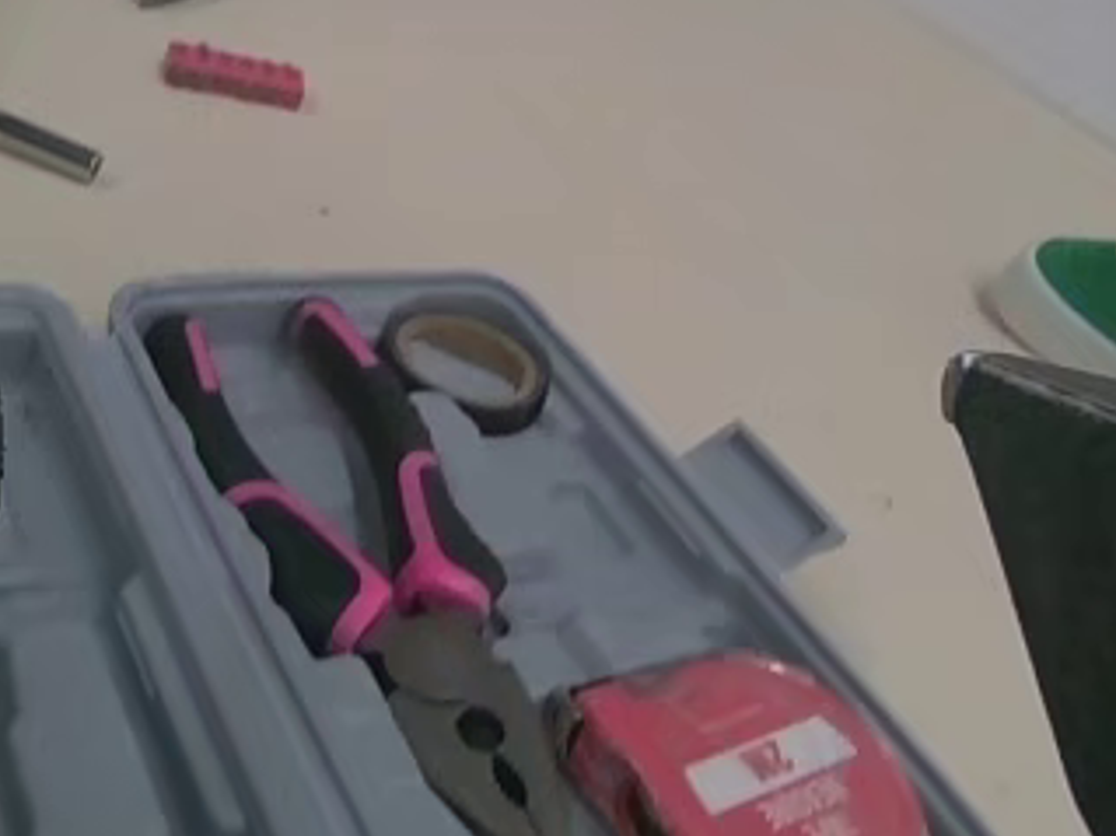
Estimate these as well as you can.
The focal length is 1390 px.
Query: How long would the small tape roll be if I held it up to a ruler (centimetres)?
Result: approx. 4.5 centimetres
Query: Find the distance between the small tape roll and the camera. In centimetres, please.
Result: approx. 35.8 centimetres
